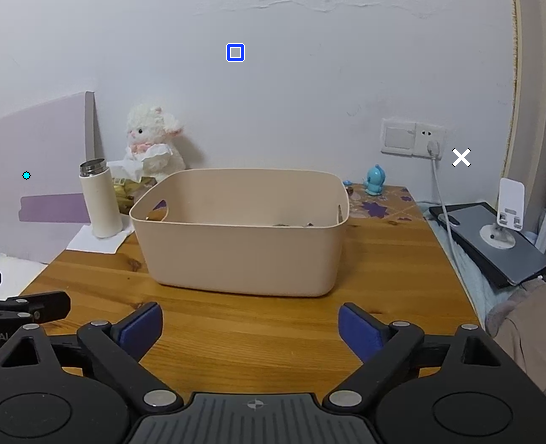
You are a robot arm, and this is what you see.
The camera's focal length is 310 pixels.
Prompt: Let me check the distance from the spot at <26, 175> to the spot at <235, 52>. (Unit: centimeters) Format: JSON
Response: {"estimate_cm": 77.0}

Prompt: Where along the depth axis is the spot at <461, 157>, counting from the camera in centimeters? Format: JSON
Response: {"estimate_cm": 73.7}

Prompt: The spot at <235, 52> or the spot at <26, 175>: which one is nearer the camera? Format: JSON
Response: {"estimate": "spot at <235, 52>"}

